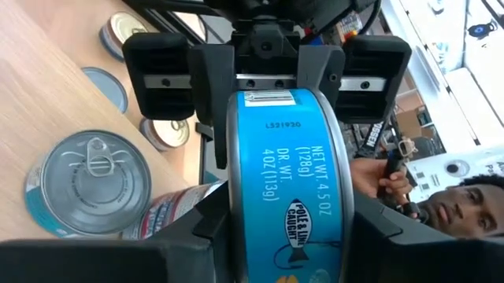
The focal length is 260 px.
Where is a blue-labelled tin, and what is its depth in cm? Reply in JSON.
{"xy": [291, 193], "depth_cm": 6.9}
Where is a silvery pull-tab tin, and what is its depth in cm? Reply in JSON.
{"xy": [88, 188], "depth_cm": 19.6}
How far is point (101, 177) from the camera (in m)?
0.21
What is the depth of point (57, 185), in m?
0.18
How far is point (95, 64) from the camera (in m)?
0.43
